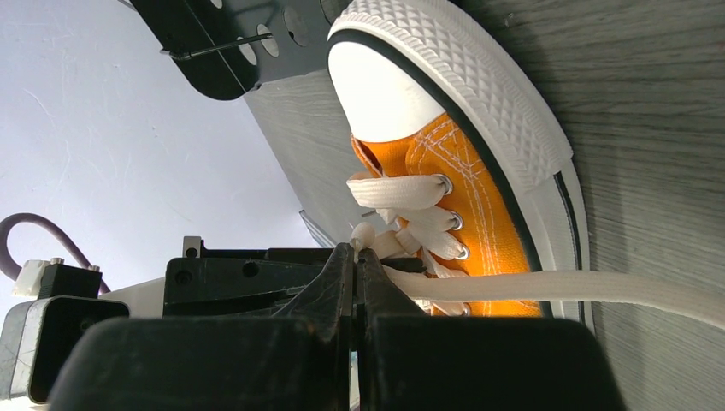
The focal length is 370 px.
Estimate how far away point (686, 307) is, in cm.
11.0
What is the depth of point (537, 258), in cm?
13.0
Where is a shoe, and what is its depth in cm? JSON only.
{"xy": [469, 180], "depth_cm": 12.3}
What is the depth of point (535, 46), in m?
0.11
